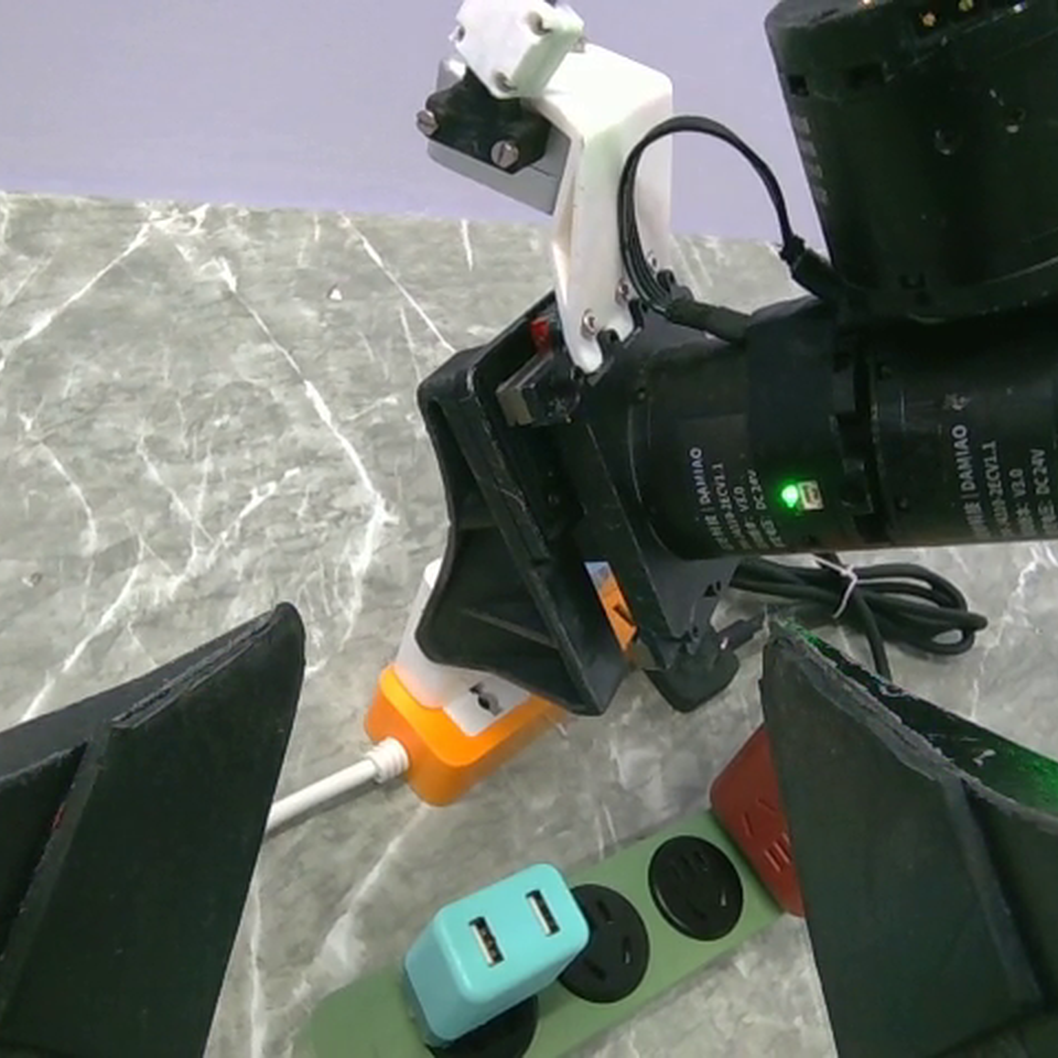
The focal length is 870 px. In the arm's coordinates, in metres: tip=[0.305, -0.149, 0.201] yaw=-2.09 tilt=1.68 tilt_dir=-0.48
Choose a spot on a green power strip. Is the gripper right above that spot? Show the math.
Green power strip: pixel (362, 1019)
Where the gripper would land: (347, 990)
Offset right in the image ≈ 0.003 m
Offset up in the image ≈ -0.017 m
Image right, in the arm's axes = (cos(yaw), sin(yaw)) = (cos(-2.09), sin(-2.09)) = (-0.496, -0.868)
Image up, in the arm's axes = (-sin(yaw), cos(yaw)) = (0.868, -0.496)
Move = offset right * image right + offset up * image up = 0.003 * (-0.496, -0.868) + (-0.017) * (0.868, -0.496) = (-0.016, 0.006) m
New position = tip + move = (0.305, -0.149) + (-0.016, 0.006) = (0.289, -0.143) m
Distance to move = sqrt((-0.016)^2 + 0.006^2) = 0.017 m
Lined up (within 0.02 m)? 0.017 < 0.02, so yes
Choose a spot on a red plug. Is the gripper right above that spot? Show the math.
Red plug: pixel (746, 794)
Where the gripper would land: (347, 990)
Offset right in the image ≈ 0.119 m
Offset up in the image ≈ 0.061 m
Image right, in the arm's axes = (cos(yaw), sin(yaw)) = (cos(-2.09), sin(-2.09)) = (-0.496, -0.868)
Image up, in the arm's axes = (-sin(yaw), cos(yaw)) = (0.868, -0.496)
Move = offset right * image right + offset up * image up = 0.119 * (-0.496, -0.868) + 0.061 * (0.868, -0.496) = (-0.006, -0.134) m
New position = tip + move = (0.305, -0.149) + (-0.006, -0.134) = (0.299, -0.283) m
Distance to move = sqrt((-0.006)^2 + (-0.134)^2) = 0.134 m
Lined up (within 0.02 m)? 0.134 >= 0.02, so no
